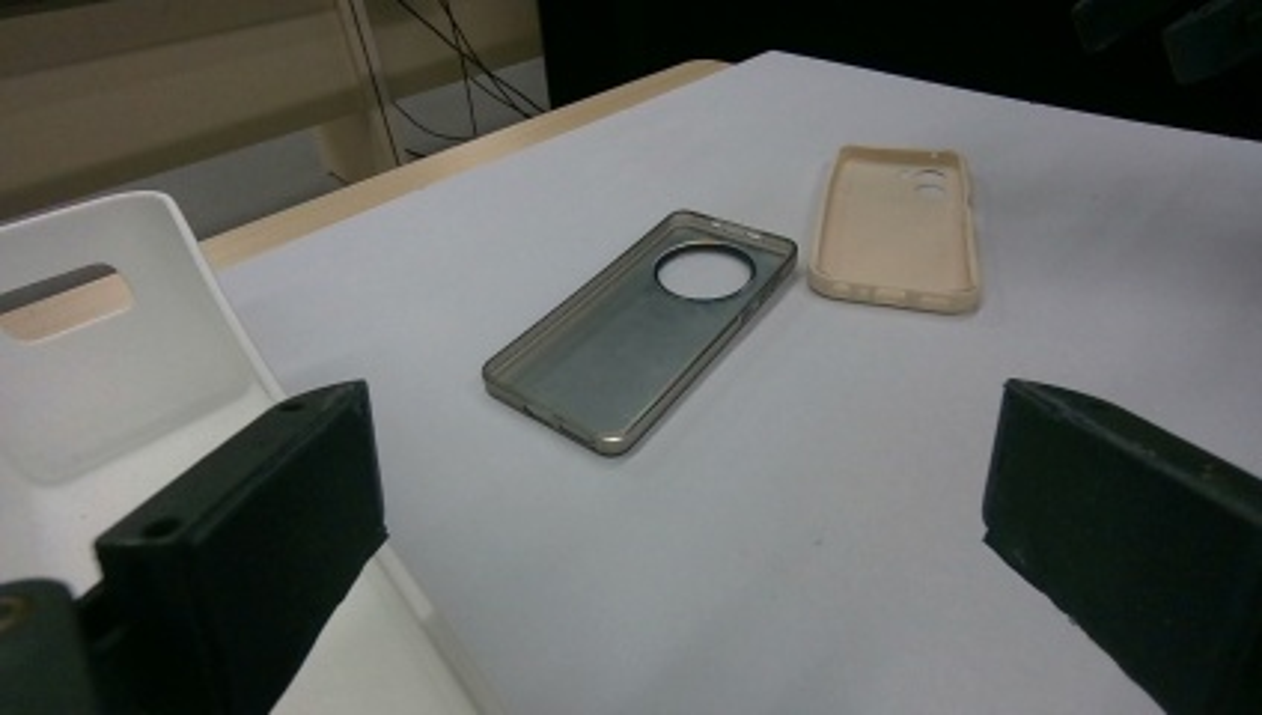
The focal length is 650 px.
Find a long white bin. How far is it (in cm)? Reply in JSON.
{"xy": [102, 344], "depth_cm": 25.3}
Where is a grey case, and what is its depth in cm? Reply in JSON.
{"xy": [641, 326], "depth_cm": 32.0}
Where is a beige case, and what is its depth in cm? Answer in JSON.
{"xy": [897, 227], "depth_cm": 37.8}
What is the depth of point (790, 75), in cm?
58.7
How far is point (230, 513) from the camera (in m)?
0.06
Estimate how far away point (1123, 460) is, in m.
0.07
